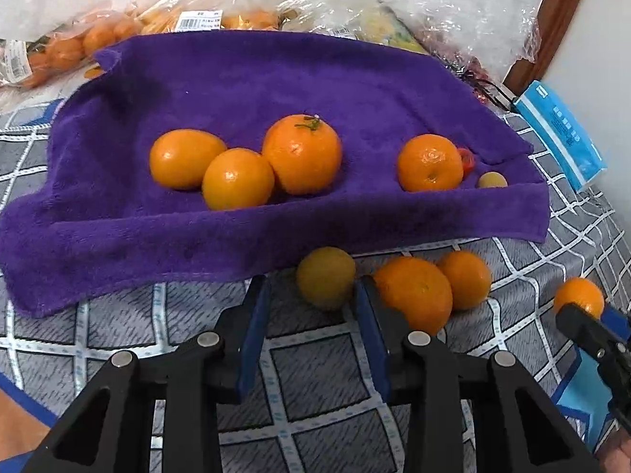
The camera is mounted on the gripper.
[request] If you reflected this image in a mirror held along its bottom edge, would the reflection show the yellow-green fruit seen at (x=326, y=278) to the left or right of the smaller orange seen at (x=465, y=279)?
[reply] left
[request] Suppose the picture is mirrored top-to-bottom. Is the yellow-green fruit seen at (x=326, y=278) then to the right or left of the smaller orange seen at (x=465, y=279)?
[reply] left
